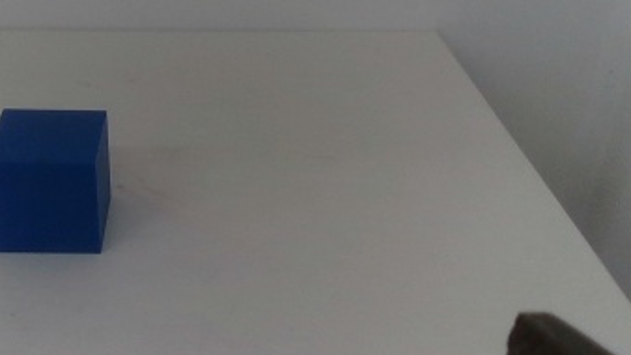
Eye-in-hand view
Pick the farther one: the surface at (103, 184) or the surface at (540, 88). surface at (540, 88)
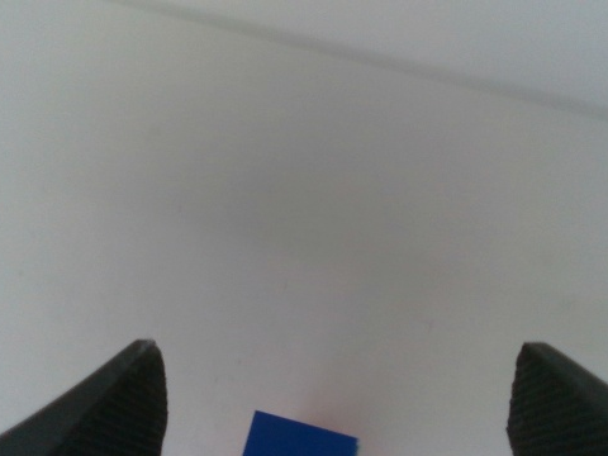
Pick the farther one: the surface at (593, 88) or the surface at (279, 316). surface at (593, 88)
